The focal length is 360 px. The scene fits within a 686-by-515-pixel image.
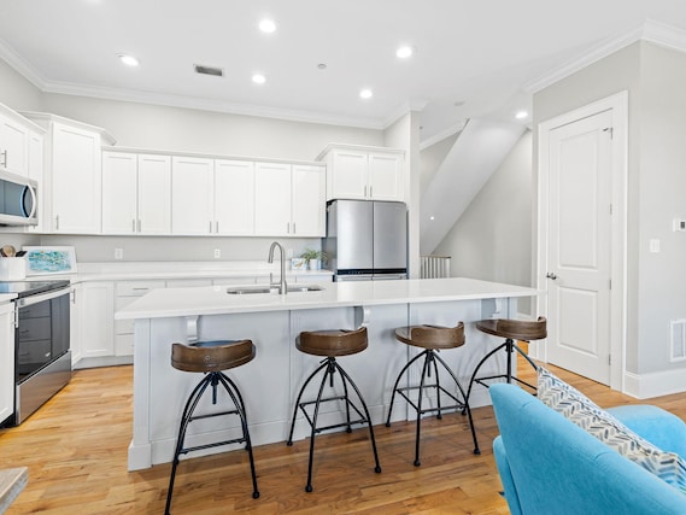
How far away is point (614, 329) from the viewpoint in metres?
3.15

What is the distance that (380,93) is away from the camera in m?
4.21

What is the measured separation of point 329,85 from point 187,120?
6.03 ft

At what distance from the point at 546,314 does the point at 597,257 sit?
783 mm

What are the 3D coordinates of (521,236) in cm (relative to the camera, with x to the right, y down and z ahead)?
(280, -32, 574)

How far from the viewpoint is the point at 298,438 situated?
2.28m

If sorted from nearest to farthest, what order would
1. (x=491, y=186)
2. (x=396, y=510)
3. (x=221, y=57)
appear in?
(x=396, y=510) → (x=221, y=57) → (x=491, y=186)

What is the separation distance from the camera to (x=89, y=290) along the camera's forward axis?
3568 millimetres

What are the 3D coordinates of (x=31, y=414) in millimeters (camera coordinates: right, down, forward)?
(-2275, 1145, 2605)

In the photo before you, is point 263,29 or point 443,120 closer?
point 263,29

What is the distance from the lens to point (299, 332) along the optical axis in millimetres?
2343

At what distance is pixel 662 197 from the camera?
3.07m

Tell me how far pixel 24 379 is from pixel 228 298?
1.68m

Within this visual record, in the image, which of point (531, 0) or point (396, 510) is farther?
point (531, 0)

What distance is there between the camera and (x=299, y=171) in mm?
4593

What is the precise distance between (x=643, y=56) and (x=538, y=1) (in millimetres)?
1078

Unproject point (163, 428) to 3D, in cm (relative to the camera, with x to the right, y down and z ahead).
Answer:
(-102, 97, 204)

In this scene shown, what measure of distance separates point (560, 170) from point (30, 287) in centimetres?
474

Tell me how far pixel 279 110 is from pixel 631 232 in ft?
13.1

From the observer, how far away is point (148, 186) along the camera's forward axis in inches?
160

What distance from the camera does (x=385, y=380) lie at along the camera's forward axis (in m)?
2.55

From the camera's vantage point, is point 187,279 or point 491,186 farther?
point 491,186

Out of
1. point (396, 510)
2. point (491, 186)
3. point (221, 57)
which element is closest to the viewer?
point (396, 510)
